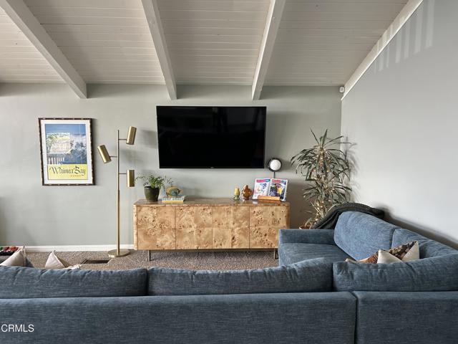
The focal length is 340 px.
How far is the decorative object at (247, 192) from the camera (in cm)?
470.2
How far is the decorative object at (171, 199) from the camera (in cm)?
460.8
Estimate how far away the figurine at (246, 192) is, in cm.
470.2
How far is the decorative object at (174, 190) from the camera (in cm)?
461.2
